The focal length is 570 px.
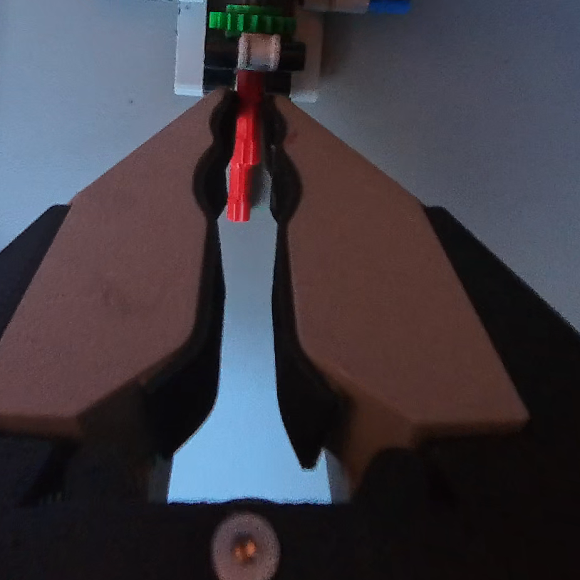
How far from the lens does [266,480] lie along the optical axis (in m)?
0.220

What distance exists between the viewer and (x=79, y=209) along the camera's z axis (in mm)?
92

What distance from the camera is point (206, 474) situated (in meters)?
0.216

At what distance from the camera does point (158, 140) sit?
106 millimetres

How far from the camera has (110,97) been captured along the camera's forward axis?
15.6 centimetres

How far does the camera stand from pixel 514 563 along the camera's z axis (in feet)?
0.189

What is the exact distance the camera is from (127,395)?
7.0 centimetres
